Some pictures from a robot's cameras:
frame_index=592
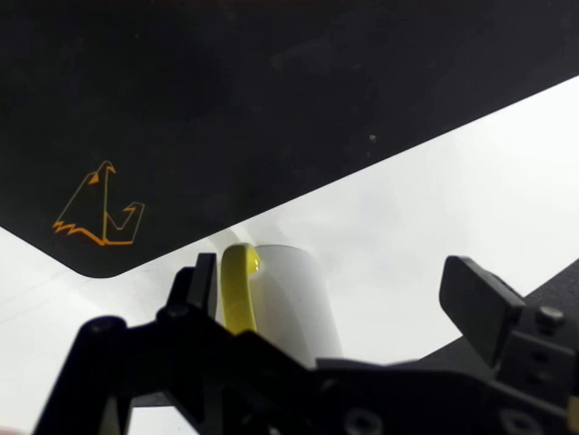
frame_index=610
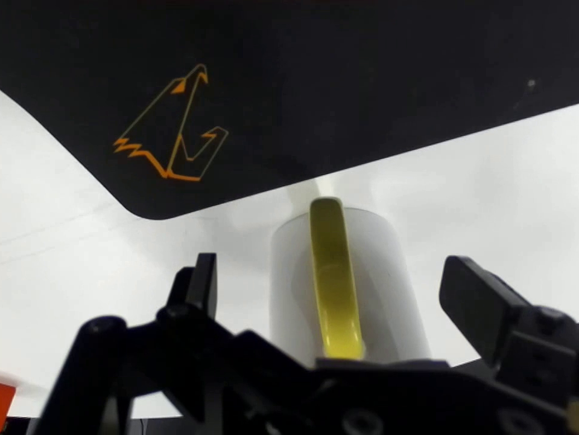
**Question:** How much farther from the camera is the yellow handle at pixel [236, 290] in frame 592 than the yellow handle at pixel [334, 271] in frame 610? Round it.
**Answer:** 0.04 metres

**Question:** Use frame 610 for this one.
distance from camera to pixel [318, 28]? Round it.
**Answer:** 0.16 metres

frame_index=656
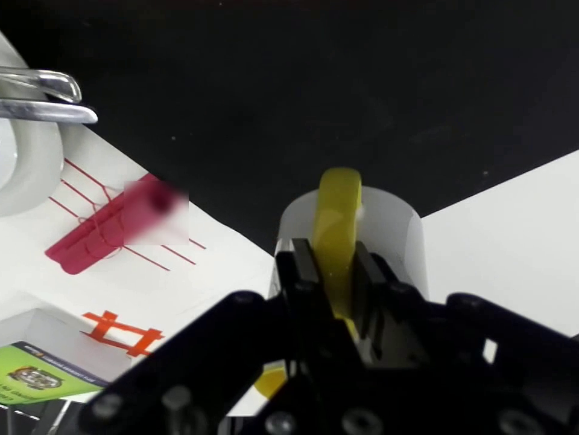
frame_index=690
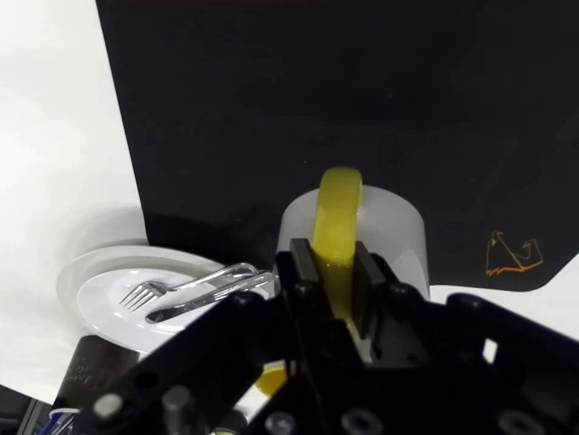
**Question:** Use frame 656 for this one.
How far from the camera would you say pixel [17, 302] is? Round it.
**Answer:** 0.51 metres

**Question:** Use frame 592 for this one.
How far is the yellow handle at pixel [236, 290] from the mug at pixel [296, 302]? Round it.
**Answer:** 0.05 metres

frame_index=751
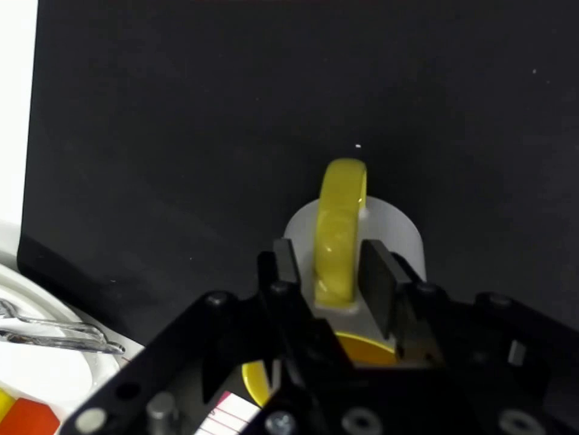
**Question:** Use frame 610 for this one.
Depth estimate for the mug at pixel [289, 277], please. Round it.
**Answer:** 0.22 metres

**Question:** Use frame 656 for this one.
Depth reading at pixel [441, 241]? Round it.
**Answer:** 0.40 metres

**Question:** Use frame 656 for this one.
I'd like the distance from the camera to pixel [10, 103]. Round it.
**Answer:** 0.27 metres

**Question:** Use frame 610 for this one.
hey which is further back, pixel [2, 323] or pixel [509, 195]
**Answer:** pixel [2, 323]

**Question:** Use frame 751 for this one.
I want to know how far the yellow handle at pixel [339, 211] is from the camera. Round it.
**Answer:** 0.17 metres

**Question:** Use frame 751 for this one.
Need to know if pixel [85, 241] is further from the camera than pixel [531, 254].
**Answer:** yes

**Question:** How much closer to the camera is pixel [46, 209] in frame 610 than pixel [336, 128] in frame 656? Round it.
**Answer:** 0.08 metres

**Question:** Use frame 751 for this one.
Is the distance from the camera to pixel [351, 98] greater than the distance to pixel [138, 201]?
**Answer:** no

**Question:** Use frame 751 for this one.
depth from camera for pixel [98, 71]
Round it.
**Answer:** 0.23 metres

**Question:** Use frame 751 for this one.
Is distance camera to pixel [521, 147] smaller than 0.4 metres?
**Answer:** yes

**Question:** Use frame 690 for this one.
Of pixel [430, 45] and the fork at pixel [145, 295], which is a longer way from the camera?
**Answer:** the fork at pixel [145, 295]

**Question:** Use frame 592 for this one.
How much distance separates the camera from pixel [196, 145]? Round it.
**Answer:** 0.21 metres

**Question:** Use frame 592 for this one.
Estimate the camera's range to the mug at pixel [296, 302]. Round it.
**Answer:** 0.25 metres

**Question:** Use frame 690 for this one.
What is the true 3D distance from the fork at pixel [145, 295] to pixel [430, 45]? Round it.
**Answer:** 0.34 metres

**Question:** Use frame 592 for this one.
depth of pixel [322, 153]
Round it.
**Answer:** 0.22 metres

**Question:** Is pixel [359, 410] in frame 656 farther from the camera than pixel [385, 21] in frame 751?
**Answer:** no

